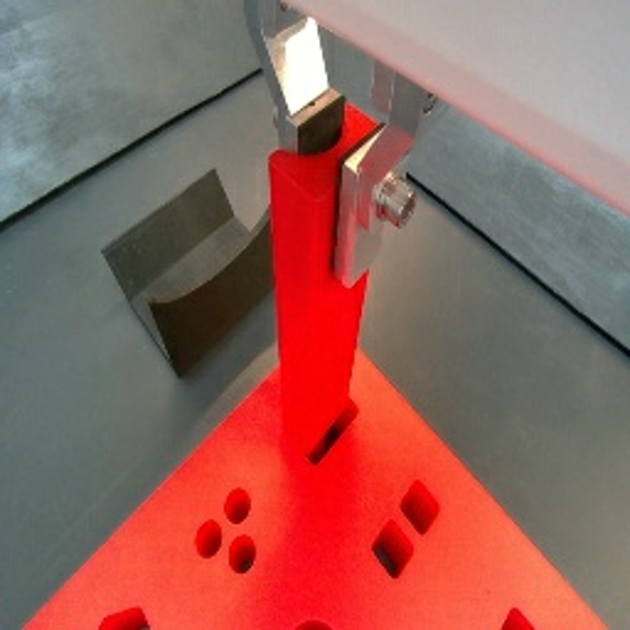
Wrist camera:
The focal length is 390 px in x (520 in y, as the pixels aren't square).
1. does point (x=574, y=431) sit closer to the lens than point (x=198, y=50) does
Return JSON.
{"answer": true}
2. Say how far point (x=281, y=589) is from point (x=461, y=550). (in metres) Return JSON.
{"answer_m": 0.099}
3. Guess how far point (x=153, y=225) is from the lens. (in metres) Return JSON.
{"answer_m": 0.340}
